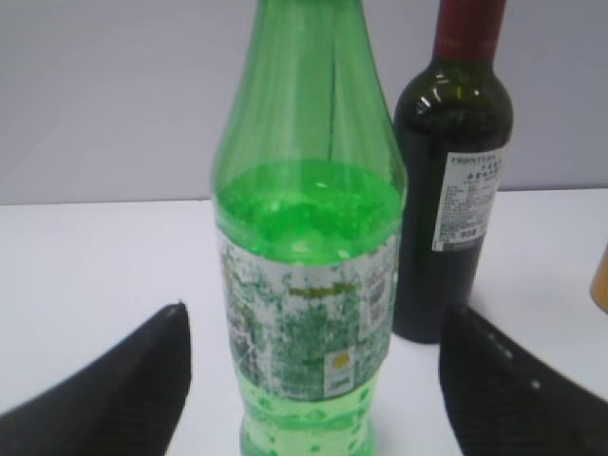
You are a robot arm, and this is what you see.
what depth is pixel column 286, row 389 at Answer: 15.1 centimetres
Which is farther from the spot the photo was taken from, pixel column 175, row 249 or pixel column 194, row 349? Answer: pixel column 175, row 249
I need to know: is pixel column 4, row 42 nearer the camera than pixel column 368, row 345 is? Yes or no? Answer: no
whether pixel column 215, row 351 is farther from the viewer than pixel column 545, row 153
Yes or no? Answer: no
How far is pixel column 215, row 351 located from pixel column 286, row 389? Answer: 14.0 centimetres
